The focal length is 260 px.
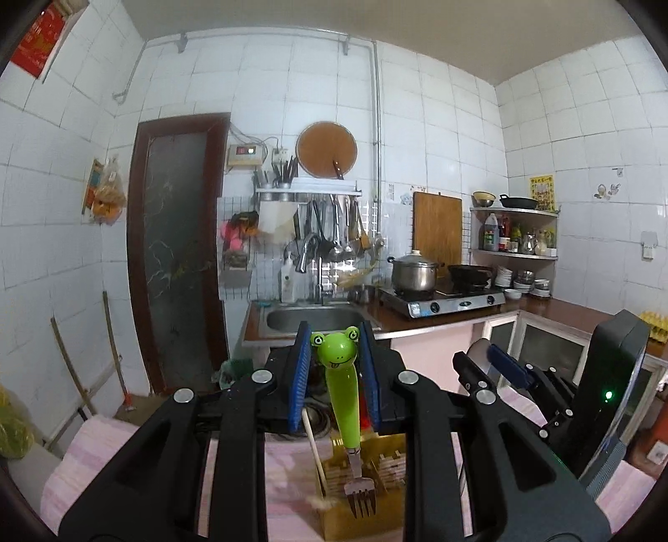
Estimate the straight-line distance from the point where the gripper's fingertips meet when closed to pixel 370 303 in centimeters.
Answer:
135.0

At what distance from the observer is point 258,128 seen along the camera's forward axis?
4.370ft

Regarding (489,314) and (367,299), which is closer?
(489,314)

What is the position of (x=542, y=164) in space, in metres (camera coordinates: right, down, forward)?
(1.686, -0.819, 1.447)

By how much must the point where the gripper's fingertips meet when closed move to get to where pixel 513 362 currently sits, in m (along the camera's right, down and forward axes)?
(0.151, 0.047, 0.037)

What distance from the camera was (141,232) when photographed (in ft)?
4.103

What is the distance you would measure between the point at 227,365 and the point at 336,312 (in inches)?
27.78

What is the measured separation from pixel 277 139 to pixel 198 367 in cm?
152.8

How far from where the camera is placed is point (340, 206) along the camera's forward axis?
1459 millimetres

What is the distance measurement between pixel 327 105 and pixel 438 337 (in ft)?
4.921

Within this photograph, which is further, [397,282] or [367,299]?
[367,299]

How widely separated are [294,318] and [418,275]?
63.5cm

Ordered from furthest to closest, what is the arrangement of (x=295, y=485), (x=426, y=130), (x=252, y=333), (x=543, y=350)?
(x=426, y=130) → (x=543, y=350) → (x=252, y=333) → (x=295, y=485)

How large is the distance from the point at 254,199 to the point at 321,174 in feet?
1.348

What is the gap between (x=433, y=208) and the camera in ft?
5.397

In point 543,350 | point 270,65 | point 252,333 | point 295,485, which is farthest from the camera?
point 270,65

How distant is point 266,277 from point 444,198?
51.21 inches

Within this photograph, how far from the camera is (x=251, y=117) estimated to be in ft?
4.302

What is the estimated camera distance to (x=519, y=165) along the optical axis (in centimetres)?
168.8

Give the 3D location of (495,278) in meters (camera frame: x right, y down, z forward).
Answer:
(1.288, 0.096, 1.760)

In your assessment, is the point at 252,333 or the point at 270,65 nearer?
the point at 252,333

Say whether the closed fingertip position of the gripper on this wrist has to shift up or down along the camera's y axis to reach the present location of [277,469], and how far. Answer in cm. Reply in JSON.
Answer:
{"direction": "down", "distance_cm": 31.8}

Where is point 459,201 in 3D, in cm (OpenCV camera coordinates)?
(92.9, -48.0, 169.7)

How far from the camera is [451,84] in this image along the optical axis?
5.269 feet

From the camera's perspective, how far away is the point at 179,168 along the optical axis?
49.73 inches

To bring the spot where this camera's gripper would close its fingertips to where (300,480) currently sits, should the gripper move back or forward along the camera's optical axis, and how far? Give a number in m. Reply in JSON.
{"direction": "forward", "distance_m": 0.187}

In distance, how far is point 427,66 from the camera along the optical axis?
5.041ft
